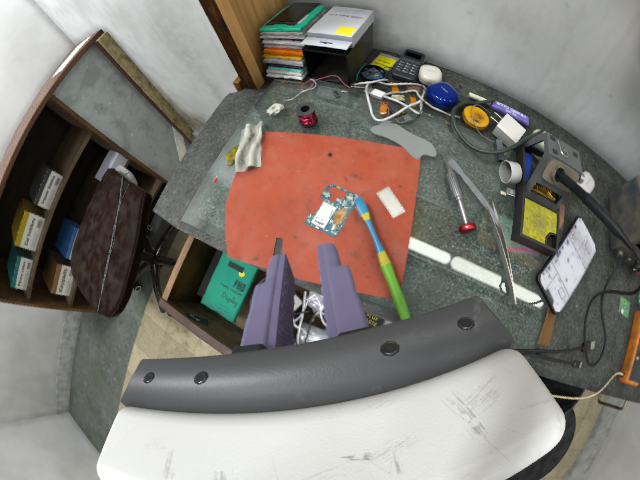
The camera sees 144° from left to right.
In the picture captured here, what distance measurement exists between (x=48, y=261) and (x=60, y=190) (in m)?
0.464

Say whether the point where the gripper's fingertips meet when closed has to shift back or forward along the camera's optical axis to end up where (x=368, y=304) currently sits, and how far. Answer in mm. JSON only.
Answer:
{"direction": "forward", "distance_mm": 131}

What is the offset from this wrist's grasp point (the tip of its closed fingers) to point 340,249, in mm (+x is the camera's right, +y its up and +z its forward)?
(33, 3, 144)

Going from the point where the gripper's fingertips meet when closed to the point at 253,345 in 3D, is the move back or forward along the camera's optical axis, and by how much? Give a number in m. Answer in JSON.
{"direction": "back", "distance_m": 0.073}

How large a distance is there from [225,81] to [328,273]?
33.58 inches

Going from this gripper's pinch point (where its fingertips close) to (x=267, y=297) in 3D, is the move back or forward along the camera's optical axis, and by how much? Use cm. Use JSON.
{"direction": "back", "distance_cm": 4.3}

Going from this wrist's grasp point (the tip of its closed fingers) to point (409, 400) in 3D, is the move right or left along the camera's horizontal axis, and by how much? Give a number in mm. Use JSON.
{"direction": "right", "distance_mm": 26}

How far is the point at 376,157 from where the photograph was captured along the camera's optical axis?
0.319m

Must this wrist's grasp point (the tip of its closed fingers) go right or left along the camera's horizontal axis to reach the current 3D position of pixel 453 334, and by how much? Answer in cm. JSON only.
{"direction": "right", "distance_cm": 4.1}

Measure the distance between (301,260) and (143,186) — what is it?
4.641 ft

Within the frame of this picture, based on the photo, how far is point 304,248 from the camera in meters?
0.303

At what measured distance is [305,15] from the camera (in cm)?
31.7

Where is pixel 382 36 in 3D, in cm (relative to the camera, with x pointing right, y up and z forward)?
(11.7, 38.3, 36.1)

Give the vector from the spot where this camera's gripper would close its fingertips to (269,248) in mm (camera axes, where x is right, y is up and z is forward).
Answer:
(-53, 3, 157)

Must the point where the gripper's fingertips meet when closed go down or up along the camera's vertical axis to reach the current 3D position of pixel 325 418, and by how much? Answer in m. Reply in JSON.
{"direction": "down", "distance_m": 0.021}

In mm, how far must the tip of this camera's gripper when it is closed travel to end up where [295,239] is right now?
157

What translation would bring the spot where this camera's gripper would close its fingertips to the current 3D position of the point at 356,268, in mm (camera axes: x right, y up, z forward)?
(50, -19, 136)

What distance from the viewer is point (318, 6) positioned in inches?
12.91

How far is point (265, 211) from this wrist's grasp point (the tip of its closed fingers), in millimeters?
188

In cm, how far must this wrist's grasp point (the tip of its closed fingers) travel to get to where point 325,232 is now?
15.3
